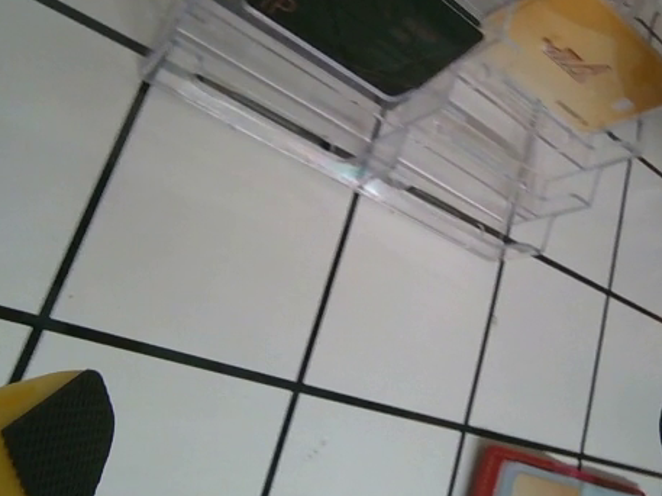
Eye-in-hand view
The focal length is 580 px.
how far is the tan-orange credit card located at (570, 48) in front of gripper along the direction its pointing
I need it in m. Leave out the unit.
0.166
Operator question: how far should I jog the arm left/right and up/down to center on the tan-orange credit card located at (570, 48) in m?
right: 0.076 / up: 0.020
